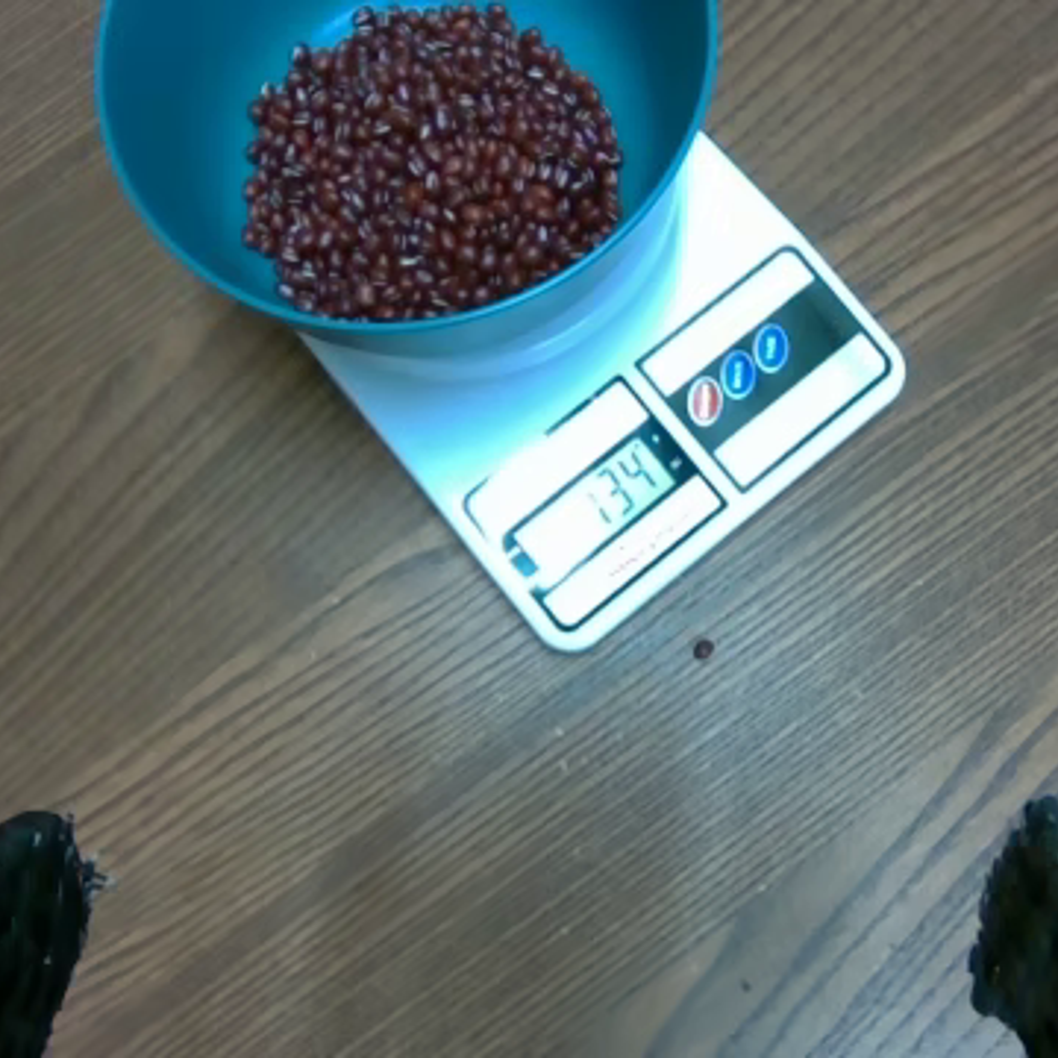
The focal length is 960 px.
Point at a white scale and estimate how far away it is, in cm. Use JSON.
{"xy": [615, 436], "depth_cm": 31.0}
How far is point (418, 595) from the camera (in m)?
0.323
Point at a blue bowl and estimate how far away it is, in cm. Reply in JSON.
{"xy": [189, 54], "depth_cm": 28.2}
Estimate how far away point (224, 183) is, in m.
0.298
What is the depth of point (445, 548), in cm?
32.6
